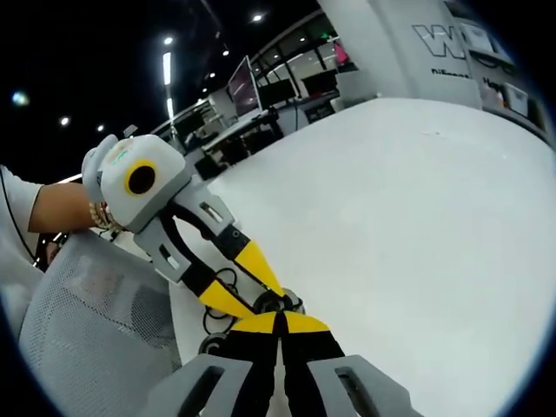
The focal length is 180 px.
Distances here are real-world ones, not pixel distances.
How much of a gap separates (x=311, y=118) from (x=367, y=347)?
2.141 meters

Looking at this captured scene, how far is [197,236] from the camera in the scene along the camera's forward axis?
311 millimetres

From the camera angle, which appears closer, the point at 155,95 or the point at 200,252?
the point at 200,252

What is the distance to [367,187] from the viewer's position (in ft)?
0.747

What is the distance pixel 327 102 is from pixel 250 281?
7.057 feet

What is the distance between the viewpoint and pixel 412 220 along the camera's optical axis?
6.23 inches

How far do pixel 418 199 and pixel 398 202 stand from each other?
2.8 centimetres

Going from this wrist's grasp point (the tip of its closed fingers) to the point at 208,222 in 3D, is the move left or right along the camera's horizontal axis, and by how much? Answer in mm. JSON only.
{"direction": "left", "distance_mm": 62}

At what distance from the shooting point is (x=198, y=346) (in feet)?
0.466

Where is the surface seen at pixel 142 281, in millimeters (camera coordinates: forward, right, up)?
(229, -227, -101)

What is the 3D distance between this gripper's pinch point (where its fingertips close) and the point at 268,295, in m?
0.020

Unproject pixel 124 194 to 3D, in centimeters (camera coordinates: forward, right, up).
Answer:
(9.6, -11.2, 1.9)

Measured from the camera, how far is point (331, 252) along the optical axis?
176 mm

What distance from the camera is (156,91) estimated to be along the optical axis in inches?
97.16

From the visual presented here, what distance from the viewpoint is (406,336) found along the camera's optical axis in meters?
0.087

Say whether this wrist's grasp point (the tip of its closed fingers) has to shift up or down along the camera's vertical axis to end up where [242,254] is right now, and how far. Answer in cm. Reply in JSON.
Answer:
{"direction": "up", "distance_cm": 3.7}

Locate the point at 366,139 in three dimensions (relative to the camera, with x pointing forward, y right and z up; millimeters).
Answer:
(353, 194, 184)

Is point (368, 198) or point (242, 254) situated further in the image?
point (368, 198)

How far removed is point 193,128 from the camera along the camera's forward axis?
2898 mm

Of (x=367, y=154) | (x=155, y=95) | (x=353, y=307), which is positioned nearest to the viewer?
(x=353, y=307)

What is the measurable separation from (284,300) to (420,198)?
0.627 ft

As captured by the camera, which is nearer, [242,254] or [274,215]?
[242,254]

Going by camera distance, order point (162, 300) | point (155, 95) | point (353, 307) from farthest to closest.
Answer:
1. point (155, 95)
2. point (162, 300)
3. point (353, 307)

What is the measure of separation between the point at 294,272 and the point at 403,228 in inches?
4.72

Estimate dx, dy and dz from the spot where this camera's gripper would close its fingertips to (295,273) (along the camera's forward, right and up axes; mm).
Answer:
(49, 11, 11)

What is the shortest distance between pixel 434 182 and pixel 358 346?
0.731 ft

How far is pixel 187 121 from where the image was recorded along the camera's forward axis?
2.791 meters
